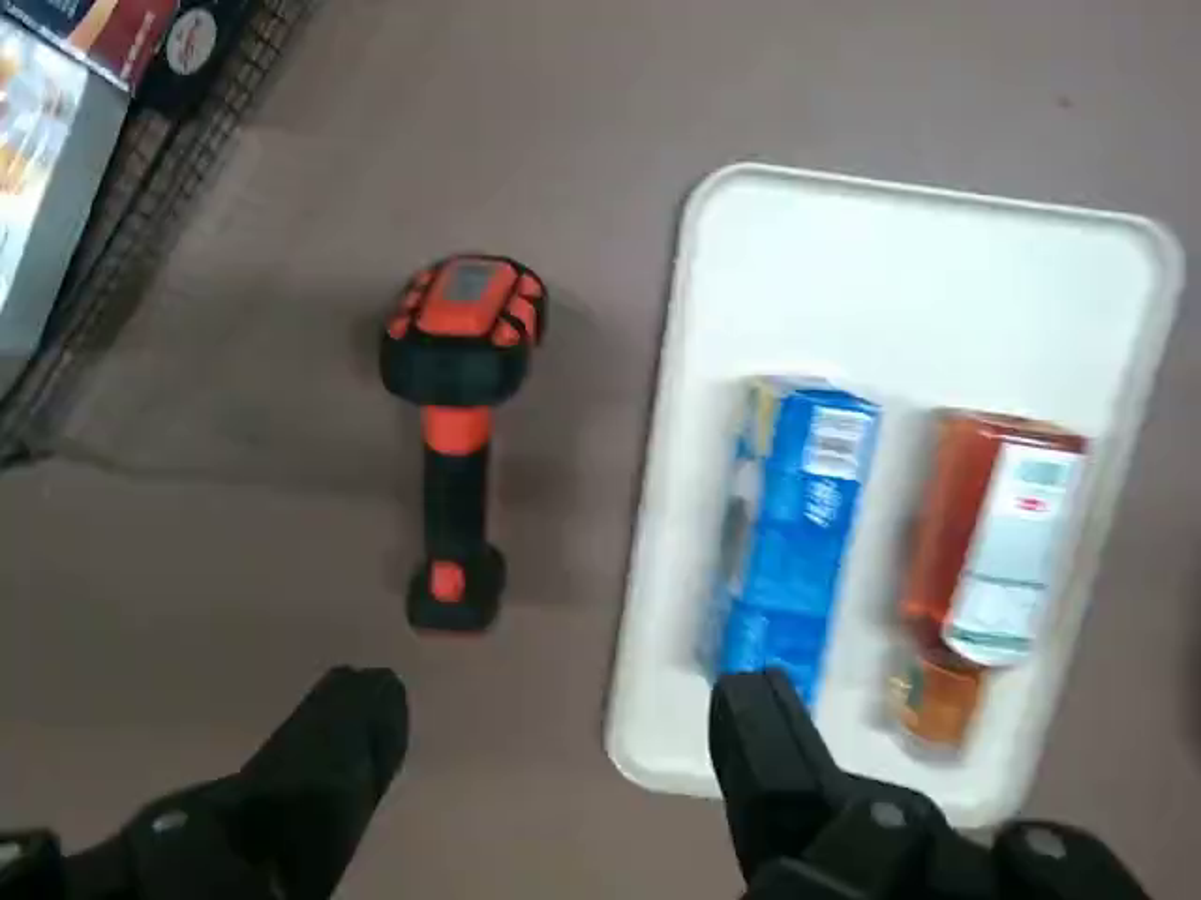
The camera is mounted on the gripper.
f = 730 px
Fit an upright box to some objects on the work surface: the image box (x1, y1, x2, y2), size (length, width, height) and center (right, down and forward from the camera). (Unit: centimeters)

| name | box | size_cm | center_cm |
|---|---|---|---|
| orange black barcode scanner | [381, 255, 546, 632] | [18.4, 6.7, 9.4] | [-6.7, -0.5, 37.2] |

